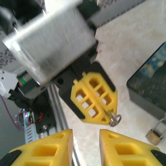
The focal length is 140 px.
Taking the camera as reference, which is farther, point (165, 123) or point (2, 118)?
point (2, 118)

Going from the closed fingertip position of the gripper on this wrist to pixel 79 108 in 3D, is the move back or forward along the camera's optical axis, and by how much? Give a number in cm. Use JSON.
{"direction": "forward", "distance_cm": 4.0}

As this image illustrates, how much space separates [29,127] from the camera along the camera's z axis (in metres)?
0.471

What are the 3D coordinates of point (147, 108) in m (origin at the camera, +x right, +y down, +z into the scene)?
(0.163, 0.065, 0.341)

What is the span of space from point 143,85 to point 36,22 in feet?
1.005

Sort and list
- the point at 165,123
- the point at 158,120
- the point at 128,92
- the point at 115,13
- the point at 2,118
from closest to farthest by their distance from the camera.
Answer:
the point at 165,123, the point at 158,120, the point at 128,92, the point at 2,118, the point at 115,13

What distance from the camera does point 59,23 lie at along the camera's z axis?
0.222 ft

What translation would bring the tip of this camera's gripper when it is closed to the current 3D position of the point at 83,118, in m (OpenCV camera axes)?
(-0.002, -0.001, 0.042)

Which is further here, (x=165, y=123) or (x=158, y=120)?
(x=158, y=120)

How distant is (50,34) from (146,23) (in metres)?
0.600

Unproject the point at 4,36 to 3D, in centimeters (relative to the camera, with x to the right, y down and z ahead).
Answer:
(-33.8, -19.9, 58.9)

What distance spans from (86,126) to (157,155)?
0.360 m

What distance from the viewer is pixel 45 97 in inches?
19.01

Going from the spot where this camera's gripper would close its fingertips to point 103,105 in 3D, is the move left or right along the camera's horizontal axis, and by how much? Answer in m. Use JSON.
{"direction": "right", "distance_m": 0.018}

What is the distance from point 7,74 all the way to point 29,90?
29.2cm

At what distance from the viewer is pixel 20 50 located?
0.209 ft

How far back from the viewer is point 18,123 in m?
0.495

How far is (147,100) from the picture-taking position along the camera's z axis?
0.302 meters

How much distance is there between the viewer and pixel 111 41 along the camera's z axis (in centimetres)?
56.6

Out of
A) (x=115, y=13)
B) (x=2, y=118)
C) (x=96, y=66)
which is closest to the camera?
(x=96, y=66)

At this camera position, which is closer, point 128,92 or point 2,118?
point 128,92

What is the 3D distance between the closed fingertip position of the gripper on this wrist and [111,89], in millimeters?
64

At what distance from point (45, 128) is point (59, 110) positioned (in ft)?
0.237

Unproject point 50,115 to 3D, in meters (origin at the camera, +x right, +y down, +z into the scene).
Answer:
(-0.110, 0.110, 0.462)

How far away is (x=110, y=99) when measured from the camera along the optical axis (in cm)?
14.6

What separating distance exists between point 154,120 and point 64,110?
0.902ft

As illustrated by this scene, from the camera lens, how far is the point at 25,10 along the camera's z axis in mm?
148
